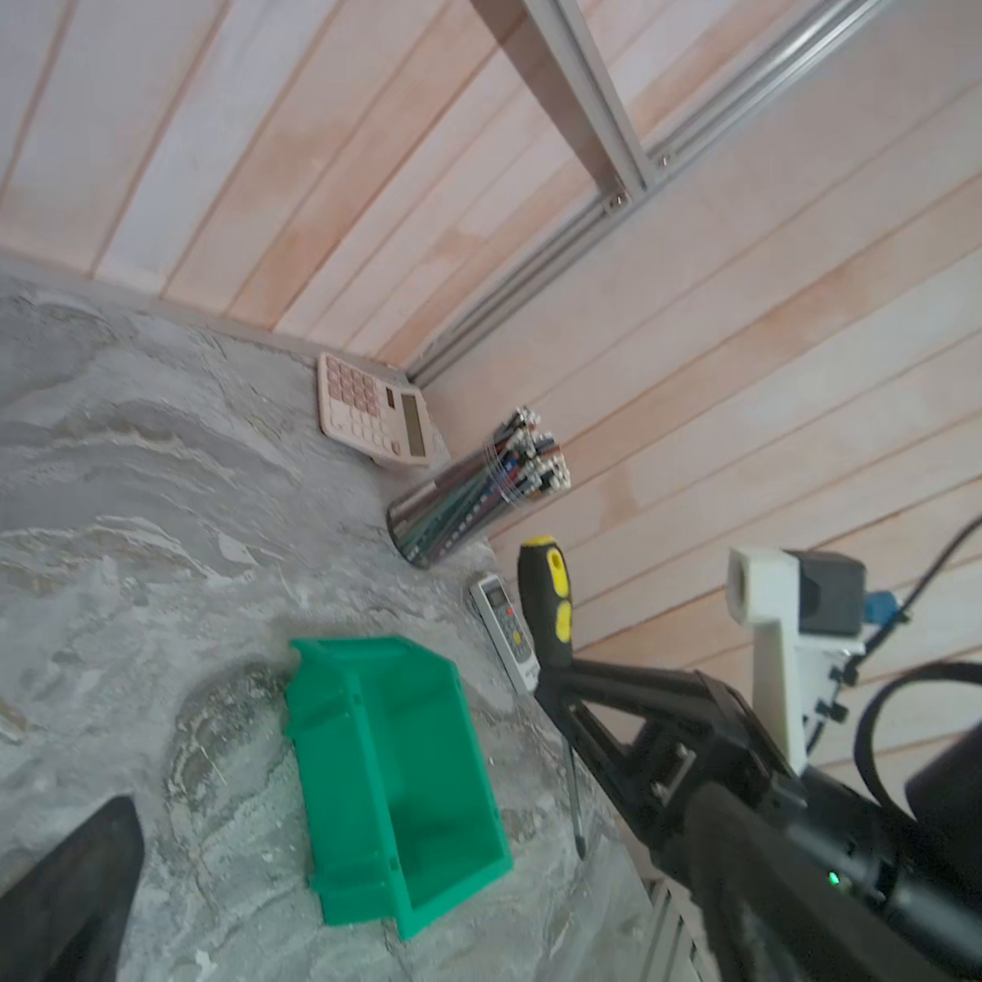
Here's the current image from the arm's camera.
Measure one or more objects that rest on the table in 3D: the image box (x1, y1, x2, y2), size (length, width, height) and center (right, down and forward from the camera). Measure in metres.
- green plastic bin: [286, 637, 512, 939], [0.170, 0.123, 0.079], [-0.075, 0.187, 0.391] m

